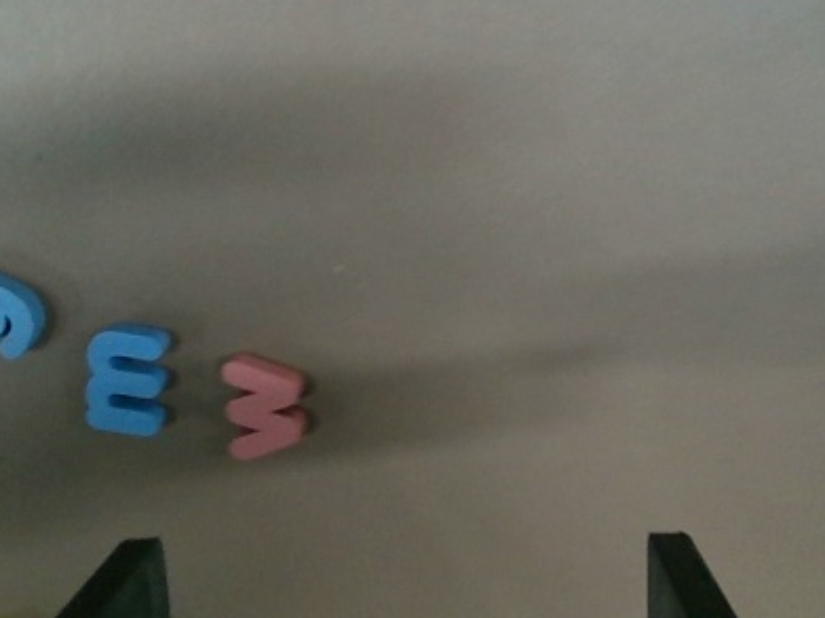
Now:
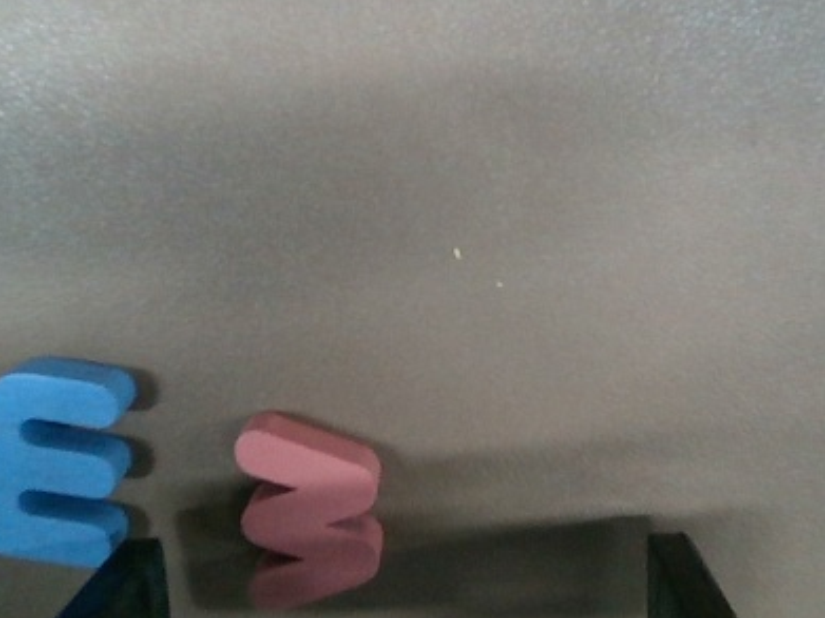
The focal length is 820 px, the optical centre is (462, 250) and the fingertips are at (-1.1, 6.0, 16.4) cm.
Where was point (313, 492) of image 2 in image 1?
[263, 394]
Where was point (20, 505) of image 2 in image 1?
[108, 402]
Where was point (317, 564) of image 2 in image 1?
[268, 433]
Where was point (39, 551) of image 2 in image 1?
[118, 427]
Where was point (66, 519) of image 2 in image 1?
[133, 410]
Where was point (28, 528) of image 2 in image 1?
[112, 414]
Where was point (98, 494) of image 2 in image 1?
[150, 396]
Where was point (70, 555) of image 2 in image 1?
[135, 429]
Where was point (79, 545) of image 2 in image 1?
[140, 423]
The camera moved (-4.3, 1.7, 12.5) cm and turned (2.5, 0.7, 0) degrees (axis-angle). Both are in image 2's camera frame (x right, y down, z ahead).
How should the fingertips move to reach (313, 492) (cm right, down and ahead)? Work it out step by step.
Same point in image 1: (263, 394)
Lens distortion: small
Corrected for the turn = (263, 394) rotated by (-2.5, -0.7, 0) degrees = (251, 432)
Shift in x = 251 − 313 = -62 px
Pixels from centre = 251 − 462 = -211 px
Depth = (focal length × move right − pixels from centre × move ahead) / shift = (820 × (-4.3) − (-211) × 12.5) / (-62) = (-3526 − (-2637.5)) / (-62) = -888.5 / (-62) = 14.3 cm
Right of the camera = (x − centre x) × depth / focal length = (313 − 462) × 14.3 / 820 = -2.6 cm
Down from the camera = (y − centre y) × depth / focal length = (492 − 250) × 14.3 / 820 = 4.2 cm
From the fingertips = (right, down, depth) − fingertips = (-2.6, 4.2, 14.3) − (-1.1, 6.0, 16.4) = (-1.5, -1.8, -2.1) cm
If I closed now, would that point be between the fingertips? no
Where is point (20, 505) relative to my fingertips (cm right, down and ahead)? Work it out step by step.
Same point in image 1: (108, 402)
Lens distortion: small
Corrected for the turn = (108, 402) rotated by (-2.5, -0.7, 0) degrees = (93, 440)
Shift in x = 93 − 20 = 73 px
Pixels from centre = 93 − 462 = -369 px
Depth = (focal length × move right − pixels from centre × move ahead) / shift = (820 × (-4.3) − (-369) × 12.5) / 73 = (-3526 − (-4612.5)) / 73 = 1086.5 / 73 = 14.9 cm
Right of the camera ≈ -8.2 cm
Down from the camera ≈ 4.7 cm
From the fingertips = (right, down, depth) − fingertips = (-8.2, 4.7, 14.9) − (-1.1, 6.0, 16.4) = (-7.1, -1.3, -1.5) cm
If I closed now, would that point be between the fingertips? no
